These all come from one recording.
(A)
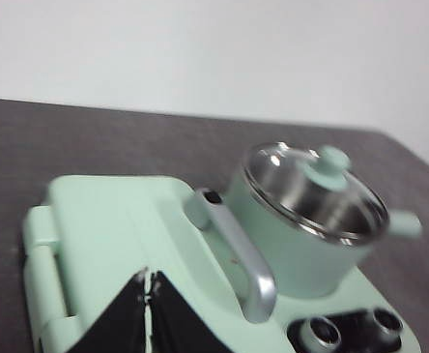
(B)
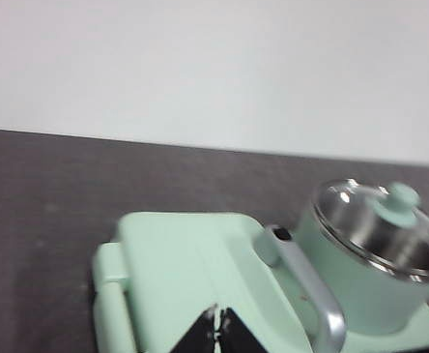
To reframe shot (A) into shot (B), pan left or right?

left

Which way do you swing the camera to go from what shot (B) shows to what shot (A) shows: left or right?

right

